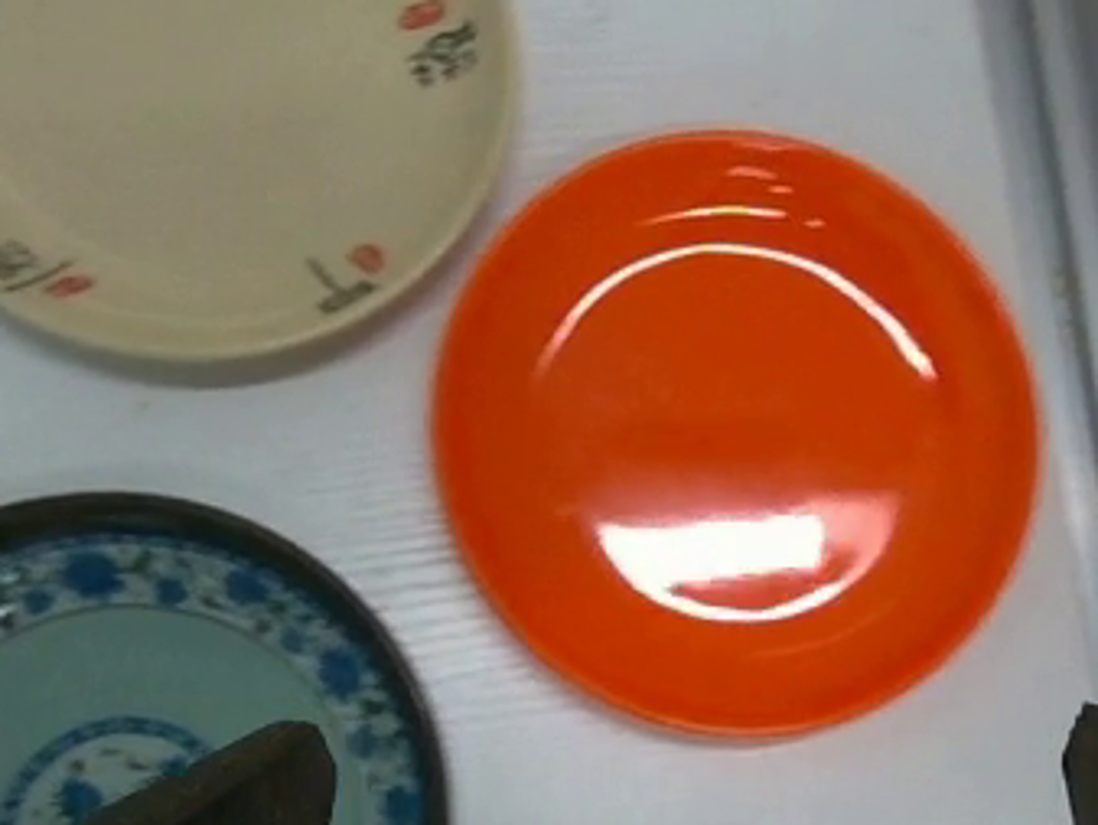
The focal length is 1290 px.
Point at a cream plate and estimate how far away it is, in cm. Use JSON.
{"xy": [184, 63], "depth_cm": 31.4}
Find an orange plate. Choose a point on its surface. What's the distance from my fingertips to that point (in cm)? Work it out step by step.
Where the fingertips would meet: at (696, 743), depth ≈ 14.9 cm
Orange plate: at (731, 396), depth ≈ 33.0 cm
Ahead = object depth − fingertip depth = 33.0 − 14.9 = 18.1 cm
Right of the fingertips ≈ 0.3 cm
Down from the fingertips ≈ -6.5 cm
Straight-line distance = √(ahead² + right² + down²) = √(18.1² + 0.3² + (-6.5)²) = 19.2 cm
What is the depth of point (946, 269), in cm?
33.6
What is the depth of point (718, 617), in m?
0.322
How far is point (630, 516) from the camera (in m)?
0.322
